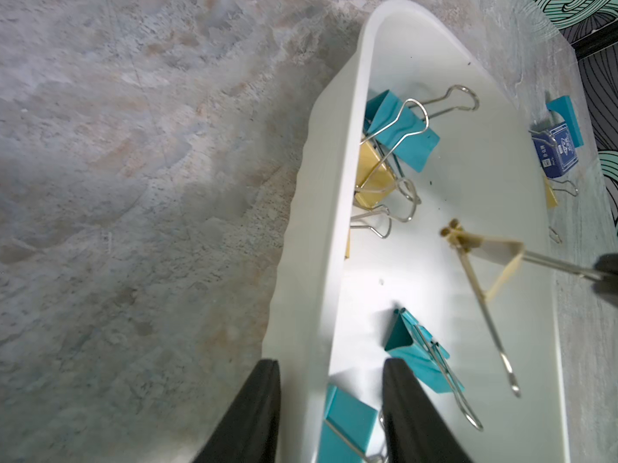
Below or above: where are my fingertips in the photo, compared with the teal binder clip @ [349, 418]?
above
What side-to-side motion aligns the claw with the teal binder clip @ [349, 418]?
right: 9 millimetres
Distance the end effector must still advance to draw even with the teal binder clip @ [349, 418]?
19 millimetres
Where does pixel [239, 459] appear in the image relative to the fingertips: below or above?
below
